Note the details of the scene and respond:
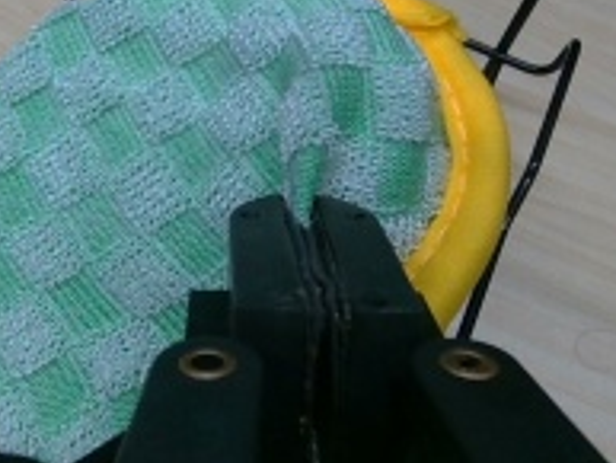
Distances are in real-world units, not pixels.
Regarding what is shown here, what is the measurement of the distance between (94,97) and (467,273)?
8.0 centimetres

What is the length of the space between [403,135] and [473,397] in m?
0.067

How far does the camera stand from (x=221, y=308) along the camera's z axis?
0.295 feet

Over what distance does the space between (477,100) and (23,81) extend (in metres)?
0.098

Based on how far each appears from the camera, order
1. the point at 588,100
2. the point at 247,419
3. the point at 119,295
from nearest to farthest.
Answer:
1. the point at 247,419
2. the point at 119,295
3. the point at 588,100

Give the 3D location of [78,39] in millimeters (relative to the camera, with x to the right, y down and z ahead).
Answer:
(-48, -40, 141)

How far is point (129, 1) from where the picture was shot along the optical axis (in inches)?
5.58

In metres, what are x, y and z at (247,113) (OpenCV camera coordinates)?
(-0.011, -0.021, 0.123)

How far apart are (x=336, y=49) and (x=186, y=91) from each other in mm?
29

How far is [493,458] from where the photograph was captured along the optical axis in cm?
6.0

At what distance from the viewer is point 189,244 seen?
0.379 ft

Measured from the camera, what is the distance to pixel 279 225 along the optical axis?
0.097 meters

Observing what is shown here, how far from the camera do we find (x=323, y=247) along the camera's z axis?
0.094 meters

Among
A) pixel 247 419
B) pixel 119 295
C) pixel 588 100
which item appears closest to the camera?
pixel 247 419

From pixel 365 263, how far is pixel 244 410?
0.028 m

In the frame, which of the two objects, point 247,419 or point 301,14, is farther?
point 301,14

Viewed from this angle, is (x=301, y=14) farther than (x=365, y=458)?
Yes

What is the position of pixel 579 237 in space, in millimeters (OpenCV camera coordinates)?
(93, 2, 251)

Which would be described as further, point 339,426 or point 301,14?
point 301,14

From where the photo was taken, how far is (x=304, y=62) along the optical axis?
125mm

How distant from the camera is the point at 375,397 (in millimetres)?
78

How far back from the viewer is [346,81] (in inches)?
4.91

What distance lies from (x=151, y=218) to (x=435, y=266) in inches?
2.09
